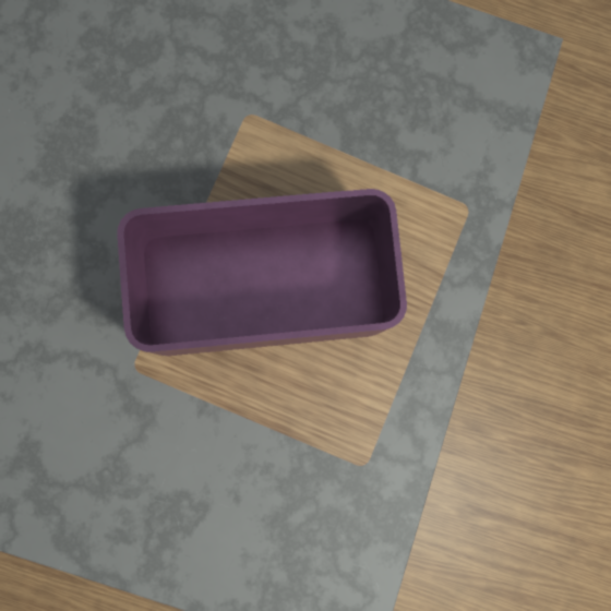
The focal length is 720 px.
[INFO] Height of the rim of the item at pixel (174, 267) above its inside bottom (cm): 14.9
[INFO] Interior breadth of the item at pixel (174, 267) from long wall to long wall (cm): 17.2
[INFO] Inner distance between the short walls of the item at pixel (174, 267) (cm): 35.2
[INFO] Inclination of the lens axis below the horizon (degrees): 83
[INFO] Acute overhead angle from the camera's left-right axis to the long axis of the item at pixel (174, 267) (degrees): 6
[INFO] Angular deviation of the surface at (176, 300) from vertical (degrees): 90
